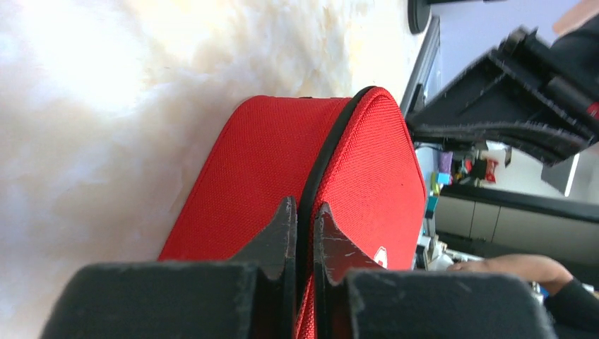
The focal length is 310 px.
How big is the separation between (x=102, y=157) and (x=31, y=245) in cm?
4.4

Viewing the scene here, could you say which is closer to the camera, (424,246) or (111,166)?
(111,166)

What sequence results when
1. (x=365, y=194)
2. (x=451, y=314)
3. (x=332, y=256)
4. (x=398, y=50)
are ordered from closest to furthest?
(x=451, y=314), (x=332, y=256), (x=365, y=194), (x=398, y=50)

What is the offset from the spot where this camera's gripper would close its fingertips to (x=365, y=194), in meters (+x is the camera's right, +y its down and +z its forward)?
(0.034, -0.005, 0.024)

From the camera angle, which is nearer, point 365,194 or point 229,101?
point 365,194

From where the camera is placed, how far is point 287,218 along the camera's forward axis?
0.376 ft

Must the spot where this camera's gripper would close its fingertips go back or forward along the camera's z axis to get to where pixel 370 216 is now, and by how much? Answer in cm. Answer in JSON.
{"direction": "forward", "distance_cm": 3.3}

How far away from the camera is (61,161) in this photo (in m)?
0.13

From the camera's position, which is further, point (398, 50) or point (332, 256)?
point (398, 50)

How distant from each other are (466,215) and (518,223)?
659 millimetres

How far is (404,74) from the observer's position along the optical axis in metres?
0.56

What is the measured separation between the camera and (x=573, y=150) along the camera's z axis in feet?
0.71

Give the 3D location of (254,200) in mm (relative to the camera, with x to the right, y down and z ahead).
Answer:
(-26, 16, 156)

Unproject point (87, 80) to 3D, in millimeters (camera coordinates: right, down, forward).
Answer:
(-93, -38, 130)

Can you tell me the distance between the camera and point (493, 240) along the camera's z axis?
4.36 metres

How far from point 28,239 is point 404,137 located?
20.7 centimetres

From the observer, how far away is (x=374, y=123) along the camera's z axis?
0.560 feet

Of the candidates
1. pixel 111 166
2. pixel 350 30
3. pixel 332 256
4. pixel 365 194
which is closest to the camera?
pixel 332 256

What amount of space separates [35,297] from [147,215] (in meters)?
0.06

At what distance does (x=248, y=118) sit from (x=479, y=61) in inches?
7.66

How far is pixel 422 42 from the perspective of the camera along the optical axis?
68.6cm

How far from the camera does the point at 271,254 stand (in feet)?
0.27

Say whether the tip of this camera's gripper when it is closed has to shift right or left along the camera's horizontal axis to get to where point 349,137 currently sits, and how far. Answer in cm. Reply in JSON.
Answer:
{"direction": "right", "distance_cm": 2.2}

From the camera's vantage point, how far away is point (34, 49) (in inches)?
4.47

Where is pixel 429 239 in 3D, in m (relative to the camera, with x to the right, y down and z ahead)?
(0.435, 0.246, 1.063)

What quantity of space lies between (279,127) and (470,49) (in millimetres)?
802

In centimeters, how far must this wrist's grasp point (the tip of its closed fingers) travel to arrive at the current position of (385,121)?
7.6
